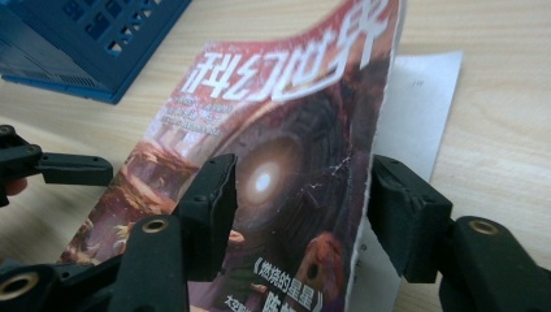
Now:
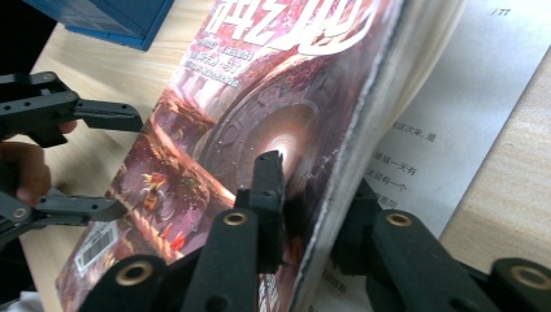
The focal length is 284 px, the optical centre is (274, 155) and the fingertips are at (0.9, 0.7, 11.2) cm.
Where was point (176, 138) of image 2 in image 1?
[156, 186]
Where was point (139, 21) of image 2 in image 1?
[113, 76]
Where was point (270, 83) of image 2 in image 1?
[250, 127]
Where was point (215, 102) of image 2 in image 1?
[197, 149]
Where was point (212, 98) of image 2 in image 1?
[194, 146]
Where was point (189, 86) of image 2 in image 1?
[167, 138]
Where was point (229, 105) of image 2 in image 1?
[212, 151]
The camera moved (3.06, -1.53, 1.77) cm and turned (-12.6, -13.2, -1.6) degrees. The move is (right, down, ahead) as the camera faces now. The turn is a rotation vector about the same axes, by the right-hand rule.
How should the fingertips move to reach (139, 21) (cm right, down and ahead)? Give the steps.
Same point in image 1: (113, 76)
Lens distortion: small
With the camera's turn undone = (113, 76) rotated by (12.6, 13.2, 1.6) degrees = (184, 11)
Parallax in x = 184 − 139 = 45 px
Pixels from centre = 184 − 274 = -90 px
Depth = (focal length × move right − pixels from centre × move ahead) ÷ parallax = (284 × 3.06 − (-90) × 1.77) ÷ 45 = (869.04 − (-159.3)) ÷ 45 = 1028.34 ÷ 45 = 22.9 cm
Right of the camera ≈ -11.0 cm
Down from the camera ≈ -11.0 cm
Offset = (right, down, depth) − fingertips = (-11.0, -11.0, 22.9) − (0.9, 0.7, 11.2) = (-11.9, -11.7, 11.7) cm
If I closed now, would that point be between the fingertips? no
